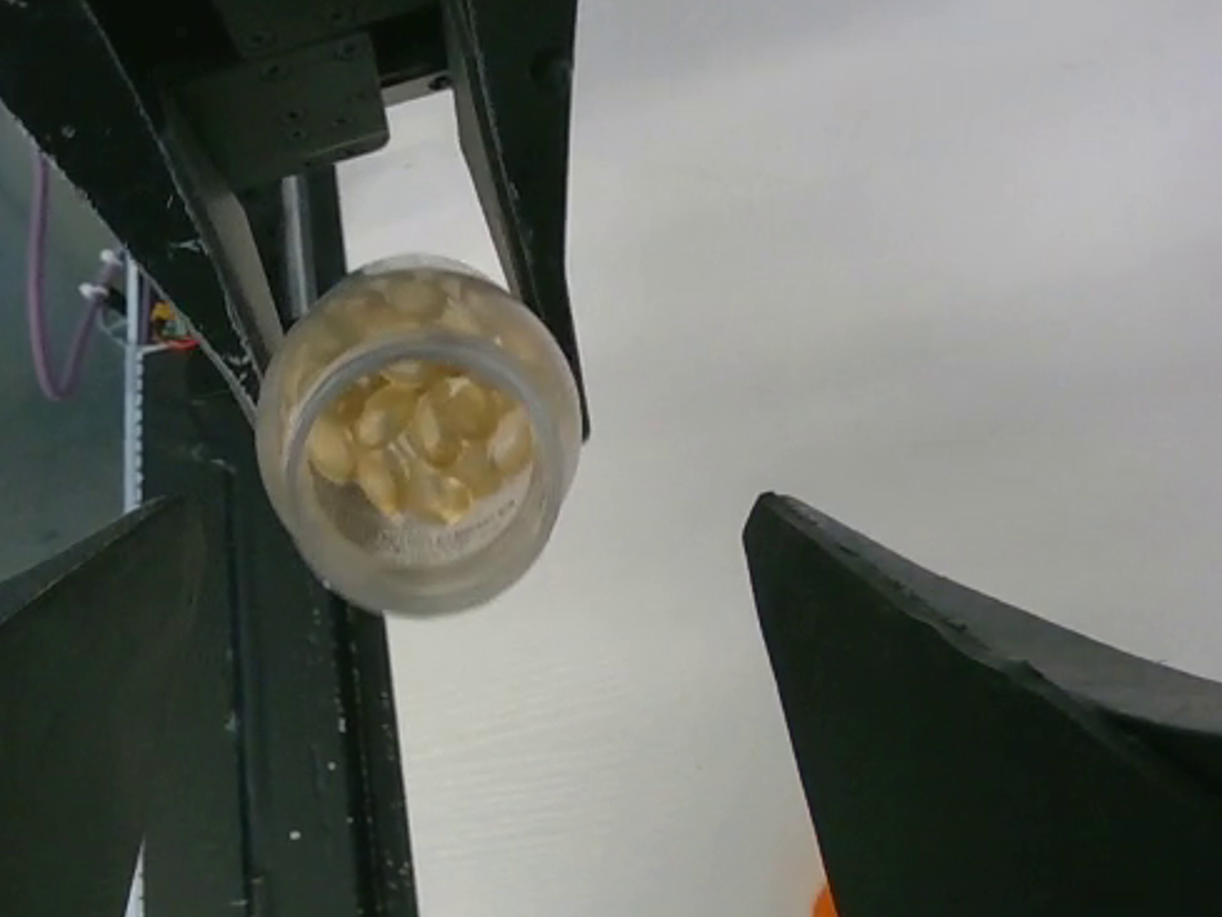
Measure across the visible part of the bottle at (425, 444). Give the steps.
True size ≈ 5.0 cm
Edges: (302, 320), (535, 554)
Apparent size = sqrt((535 - 302)^2 + (554 - 320)^2) = 330 px
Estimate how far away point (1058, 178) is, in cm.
53.0
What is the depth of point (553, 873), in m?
0.46
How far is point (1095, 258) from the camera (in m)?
0.51
